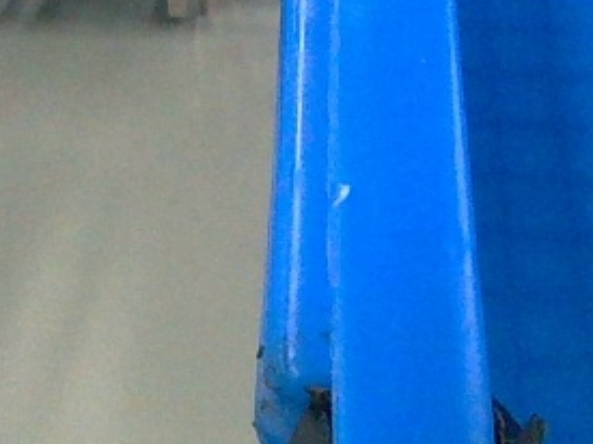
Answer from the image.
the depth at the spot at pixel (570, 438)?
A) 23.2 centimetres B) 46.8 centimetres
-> A
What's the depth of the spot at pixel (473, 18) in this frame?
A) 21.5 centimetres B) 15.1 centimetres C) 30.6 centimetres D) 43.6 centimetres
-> C
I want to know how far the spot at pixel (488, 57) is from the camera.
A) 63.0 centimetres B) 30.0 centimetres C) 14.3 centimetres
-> B
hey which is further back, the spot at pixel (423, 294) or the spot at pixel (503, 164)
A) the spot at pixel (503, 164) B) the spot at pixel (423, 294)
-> A
